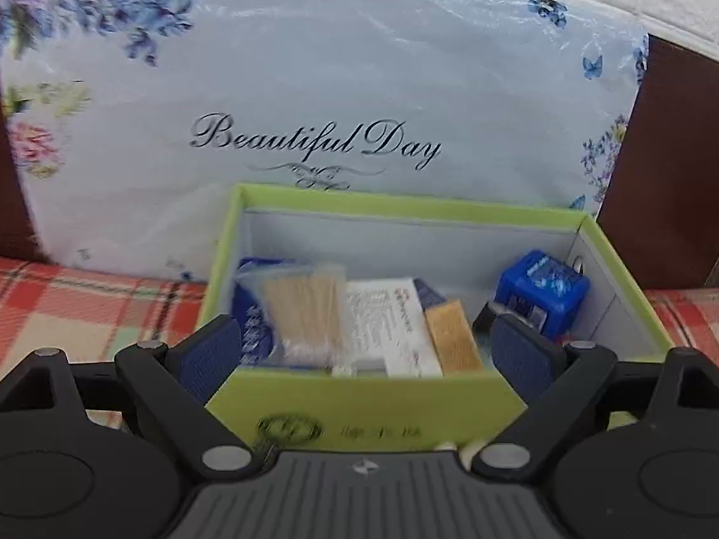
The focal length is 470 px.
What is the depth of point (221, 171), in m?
0.326
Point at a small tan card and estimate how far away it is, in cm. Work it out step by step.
Location: (453, 335)
Edge pixels: (433, 346), (472, 333)
Size in the image = sqrt((472 - 433)^2 + (346 - 333)^2) = 41 px
True size ≈ 2.6 cm
Depth = focal length * true size / size in the image = 470 * 2.6 / 41 = 29.8 cm
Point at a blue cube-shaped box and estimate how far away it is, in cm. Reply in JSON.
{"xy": [543, 284], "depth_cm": 32.7}
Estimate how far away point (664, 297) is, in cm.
41.1
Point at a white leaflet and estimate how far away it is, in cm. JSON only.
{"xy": [387, 322], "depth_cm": 30.0}
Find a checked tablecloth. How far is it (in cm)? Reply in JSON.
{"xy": [21, 316], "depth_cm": 29.5}
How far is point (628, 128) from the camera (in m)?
0.335
